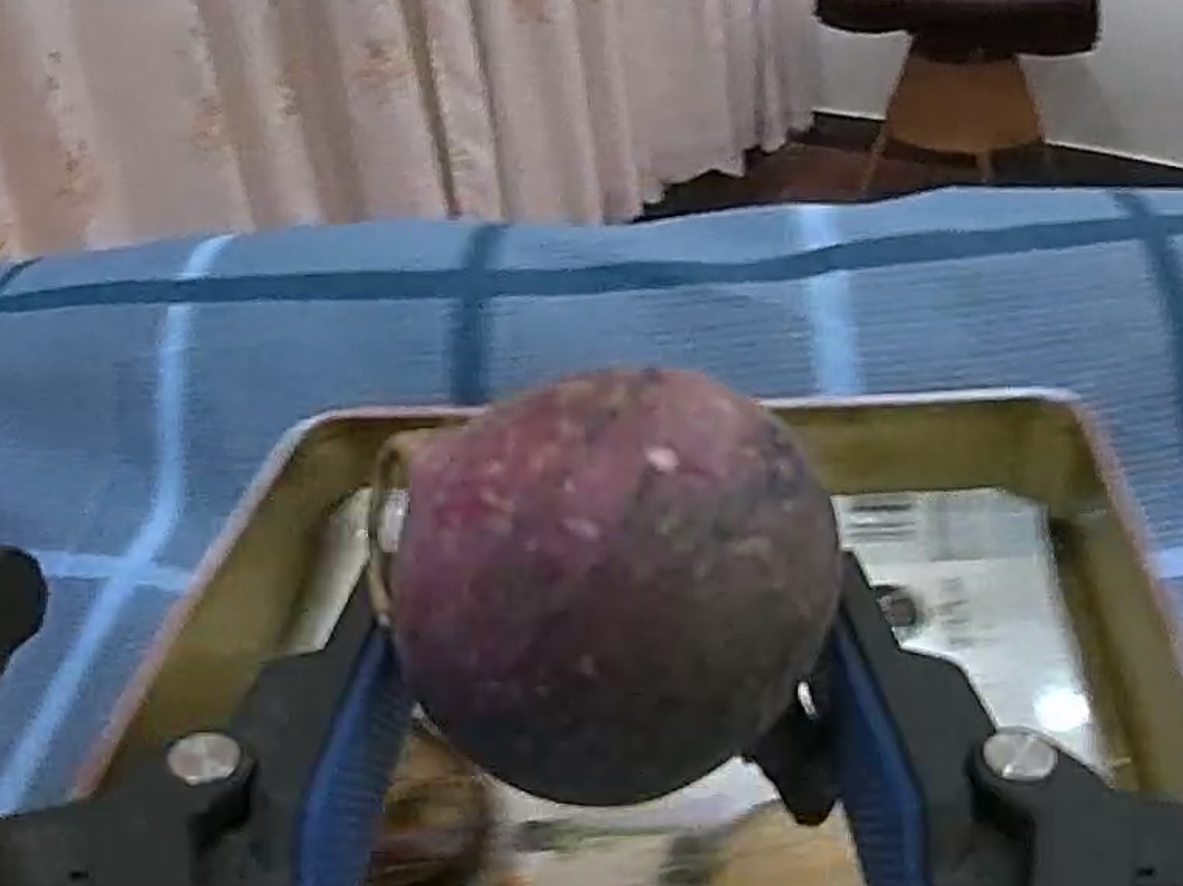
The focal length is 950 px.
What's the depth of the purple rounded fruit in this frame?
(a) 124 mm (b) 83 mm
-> (b) 83 mm
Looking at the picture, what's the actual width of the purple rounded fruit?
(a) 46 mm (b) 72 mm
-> (a) 46 mm
